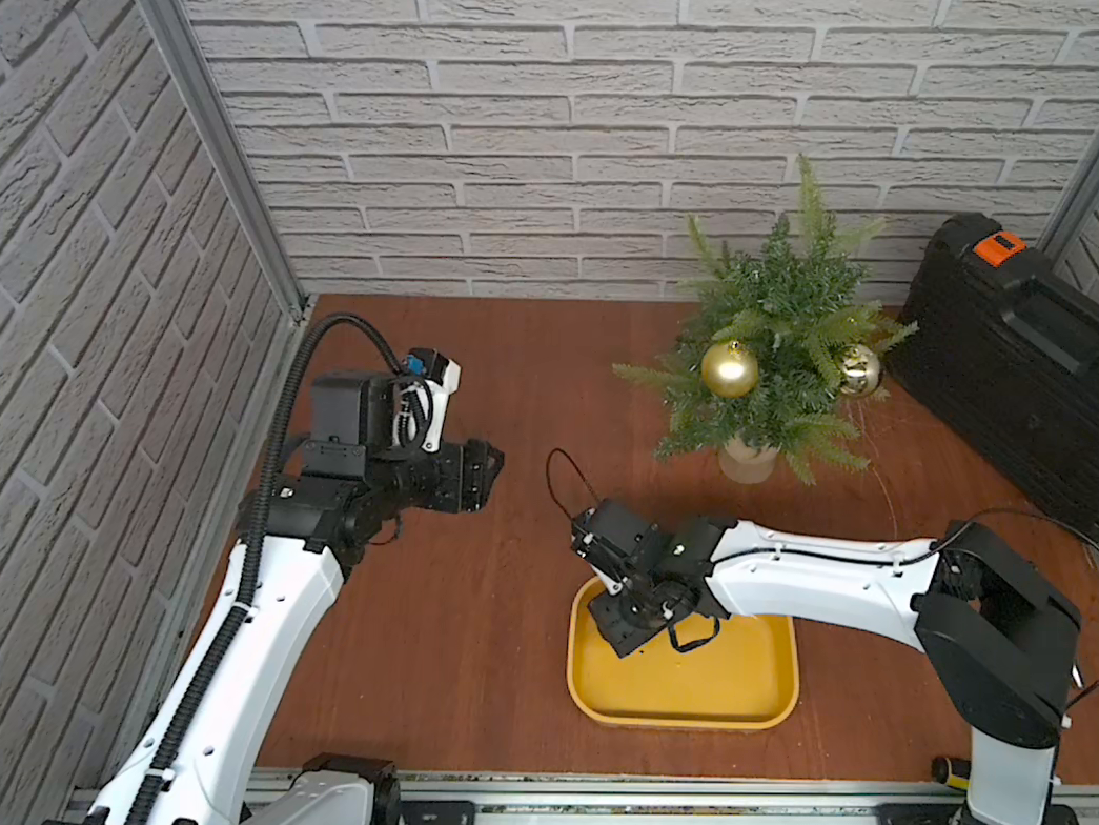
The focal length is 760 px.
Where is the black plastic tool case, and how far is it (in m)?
(1086, 415), 0.863 m
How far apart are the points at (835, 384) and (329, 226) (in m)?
0.804
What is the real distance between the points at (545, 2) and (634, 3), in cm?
10.6
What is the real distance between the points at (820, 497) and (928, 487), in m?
0.146
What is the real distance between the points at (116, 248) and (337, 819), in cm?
62.6
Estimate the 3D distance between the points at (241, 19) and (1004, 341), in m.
0.997
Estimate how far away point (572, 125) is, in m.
1.035
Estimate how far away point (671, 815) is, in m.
0.783
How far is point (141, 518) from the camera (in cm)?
88.1
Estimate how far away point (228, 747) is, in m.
0.423
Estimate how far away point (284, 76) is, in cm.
97.4
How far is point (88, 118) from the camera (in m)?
0.782
